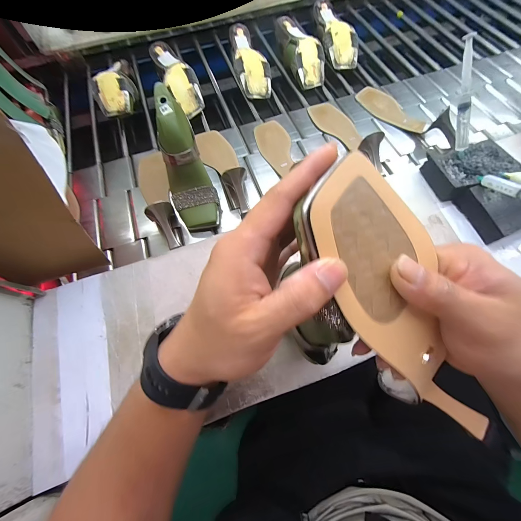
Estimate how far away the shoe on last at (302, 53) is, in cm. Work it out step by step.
Opposite edges: (286, 16), (310, 89)
Physical size ~ 20.3 cm
Apparent size = sqrt((310 - 286)**2 + (89 - 16)**2) = 77 px
Focal length ~ 240 px
Depth = focal length * physical size / apparent size = 240 * 20.3 / 77 = 63.3 cm
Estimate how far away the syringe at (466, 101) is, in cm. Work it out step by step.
Opposite edges: (469, 33), (461, 152)
Physical size ~ 18.4 cm
Apparent size = sqrt((469 - 461)**2 + (152 - 33)**2) = 119 px
Depth = focal length * physical size / apparent size = 240 * 18.4 / 119 = 37.1 cm
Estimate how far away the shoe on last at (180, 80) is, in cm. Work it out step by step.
Opposite edges: (154, 42), (201, 112)
Physical size ~ 20.9 cm
Apparent size = sqrt((201 - 154)**2 + (112 - 42)**2) = 84 px
Depth = focal length * physical size / apparent size = 240 * 20.9 / 84 = 59.7 cm
